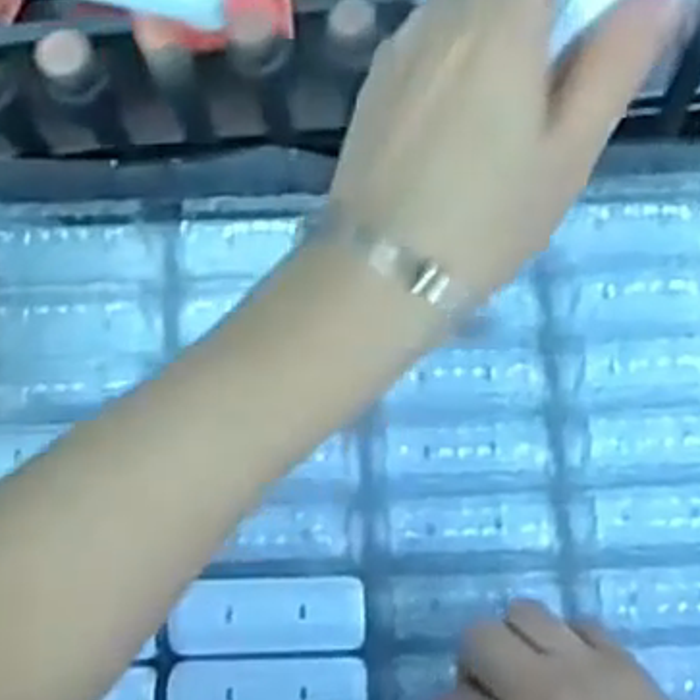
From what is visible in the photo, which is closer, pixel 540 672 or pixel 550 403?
pixel 540 672

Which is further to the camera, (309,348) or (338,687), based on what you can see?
(338,687)

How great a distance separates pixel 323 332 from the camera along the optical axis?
13.60 inches

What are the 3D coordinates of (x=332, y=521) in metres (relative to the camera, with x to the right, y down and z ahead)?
(-0.007, 0.071, 0.522)

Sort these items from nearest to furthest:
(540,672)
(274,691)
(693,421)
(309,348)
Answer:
(309,348)
(540,672)
(274,691)
(693,421)

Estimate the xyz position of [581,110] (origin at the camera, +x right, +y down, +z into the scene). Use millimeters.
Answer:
(62, -64, 343)

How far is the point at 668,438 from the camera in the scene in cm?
52.3

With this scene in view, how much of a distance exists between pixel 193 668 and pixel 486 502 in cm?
13.7

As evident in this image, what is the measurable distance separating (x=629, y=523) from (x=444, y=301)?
8.22 inches

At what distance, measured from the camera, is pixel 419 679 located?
19.13 inches

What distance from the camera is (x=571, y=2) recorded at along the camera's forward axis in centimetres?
34.8

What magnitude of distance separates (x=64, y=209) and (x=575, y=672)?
0.28 meters

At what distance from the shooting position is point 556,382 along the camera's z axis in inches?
21.20

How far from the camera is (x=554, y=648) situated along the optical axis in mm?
437

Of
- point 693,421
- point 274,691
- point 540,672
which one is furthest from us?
point 693,421

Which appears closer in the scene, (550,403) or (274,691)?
(274,691)

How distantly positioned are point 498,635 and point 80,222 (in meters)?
0.24

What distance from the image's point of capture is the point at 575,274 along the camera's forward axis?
1.780ft

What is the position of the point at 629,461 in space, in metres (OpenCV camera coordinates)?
(0.116, 0.046, 0.521)

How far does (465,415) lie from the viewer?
1.751 ft

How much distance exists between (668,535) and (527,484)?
6.1cm

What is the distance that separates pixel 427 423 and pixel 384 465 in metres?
0.03

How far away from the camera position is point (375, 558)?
0.52 m
